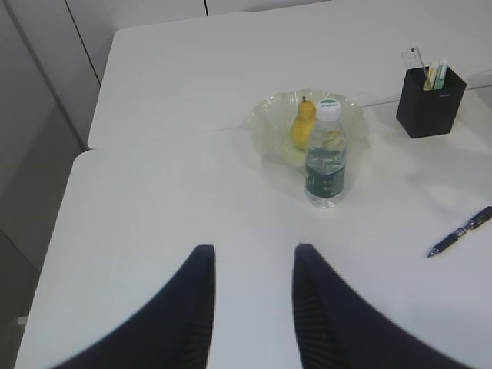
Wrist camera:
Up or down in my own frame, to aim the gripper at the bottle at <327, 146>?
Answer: Move down.
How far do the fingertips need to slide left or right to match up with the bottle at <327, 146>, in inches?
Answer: It's 4.2in right.
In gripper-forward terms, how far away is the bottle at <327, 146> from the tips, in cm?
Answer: Close to 40.2cm.
